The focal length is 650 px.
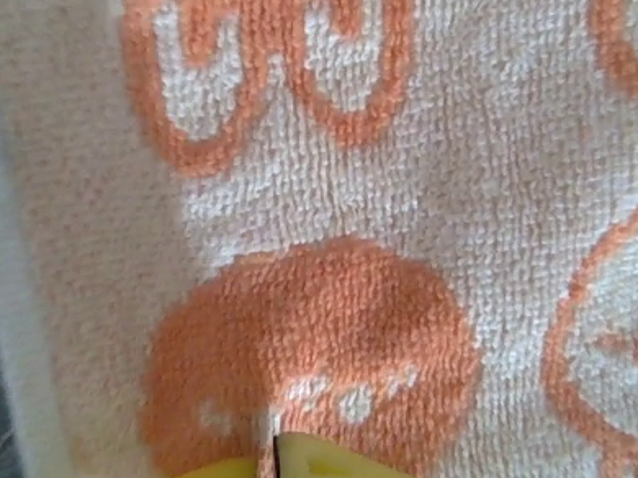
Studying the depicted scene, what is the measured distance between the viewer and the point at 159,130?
0.281ft

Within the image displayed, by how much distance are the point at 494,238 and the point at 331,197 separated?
25 mm

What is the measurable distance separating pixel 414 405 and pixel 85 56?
0.069m

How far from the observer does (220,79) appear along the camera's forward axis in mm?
85

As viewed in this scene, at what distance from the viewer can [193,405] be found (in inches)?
3.76

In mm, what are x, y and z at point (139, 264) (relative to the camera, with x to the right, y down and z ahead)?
(-26, 4, 90)

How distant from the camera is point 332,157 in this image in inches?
3.50

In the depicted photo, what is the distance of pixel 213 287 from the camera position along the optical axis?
92 mm

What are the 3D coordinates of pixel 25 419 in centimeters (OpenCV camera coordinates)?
(-4.5, 2.8, 9.5)

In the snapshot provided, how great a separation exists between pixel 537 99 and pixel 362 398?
0.049 m

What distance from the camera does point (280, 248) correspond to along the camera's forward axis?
0.299ft

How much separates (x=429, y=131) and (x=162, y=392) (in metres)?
0.054

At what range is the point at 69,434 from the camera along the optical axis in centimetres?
9.7

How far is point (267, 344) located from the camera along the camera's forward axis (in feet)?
0.306

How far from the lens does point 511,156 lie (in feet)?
0.304

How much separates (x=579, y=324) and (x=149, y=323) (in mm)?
64

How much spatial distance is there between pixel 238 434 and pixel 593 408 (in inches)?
2.18

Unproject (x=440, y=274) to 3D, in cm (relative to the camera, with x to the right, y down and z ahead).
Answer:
(1.7, 0.5, 9.5)
